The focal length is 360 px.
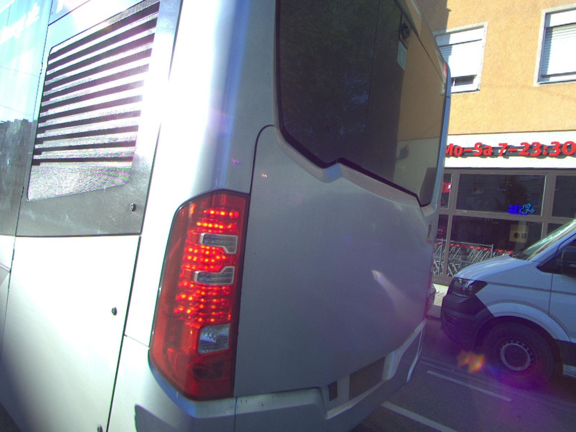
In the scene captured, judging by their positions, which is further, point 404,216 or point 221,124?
point 404,216

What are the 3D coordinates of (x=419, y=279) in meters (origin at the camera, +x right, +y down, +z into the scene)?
(0.95, 0.44, 2.49)

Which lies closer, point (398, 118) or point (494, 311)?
point (398, 118)

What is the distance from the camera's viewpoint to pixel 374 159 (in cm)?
177

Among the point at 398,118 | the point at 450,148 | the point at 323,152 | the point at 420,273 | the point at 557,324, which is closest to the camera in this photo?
the point at 323,152

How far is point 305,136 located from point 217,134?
1.14ft

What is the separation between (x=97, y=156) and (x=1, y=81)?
166 cm

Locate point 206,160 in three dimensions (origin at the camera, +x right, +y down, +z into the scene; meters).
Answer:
(-0.27, -0.18, 1.20)

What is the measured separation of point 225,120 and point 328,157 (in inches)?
18.2

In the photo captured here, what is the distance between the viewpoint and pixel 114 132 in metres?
1.66

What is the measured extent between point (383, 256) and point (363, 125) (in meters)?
0.69

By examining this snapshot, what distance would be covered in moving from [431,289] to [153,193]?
7.49 feet

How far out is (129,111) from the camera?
1530 millimetres

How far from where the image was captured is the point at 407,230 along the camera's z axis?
2.17 metres

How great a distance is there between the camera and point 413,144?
2.21 metres

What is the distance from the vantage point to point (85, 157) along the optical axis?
5.65 feet

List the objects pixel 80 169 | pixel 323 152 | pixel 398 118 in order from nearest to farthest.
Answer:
1. pixel 323 152
2. pixel 80 169
3. pixel 398 118

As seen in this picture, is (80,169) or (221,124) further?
(80,169)

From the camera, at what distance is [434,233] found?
8.87 ft

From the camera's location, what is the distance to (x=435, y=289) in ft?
9.27

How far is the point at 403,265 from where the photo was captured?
218 centimetres

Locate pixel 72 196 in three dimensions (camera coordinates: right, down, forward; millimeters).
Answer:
(-936, -83, 1609)

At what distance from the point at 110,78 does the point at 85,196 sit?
54cm
